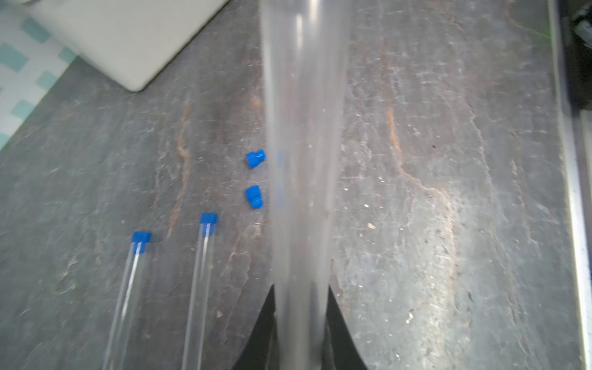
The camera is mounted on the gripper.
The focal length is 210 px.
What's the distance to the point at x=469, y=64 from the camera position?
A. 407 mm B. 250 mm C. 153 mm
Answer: B
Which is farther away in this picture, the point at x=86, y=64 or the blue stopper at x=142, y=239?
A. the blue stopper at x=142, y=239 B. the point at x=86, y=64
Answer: B
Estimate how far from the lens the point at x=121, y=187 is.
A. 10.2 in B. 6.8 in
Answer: A
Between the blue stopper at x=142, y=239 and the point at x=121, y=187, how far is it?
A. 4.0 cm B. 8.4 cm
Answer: B
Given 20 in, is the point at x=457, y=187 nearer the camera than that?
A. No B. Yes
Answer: B
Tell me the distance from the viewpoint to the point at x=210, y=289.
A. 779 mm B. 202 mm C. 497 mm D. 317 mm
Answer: B
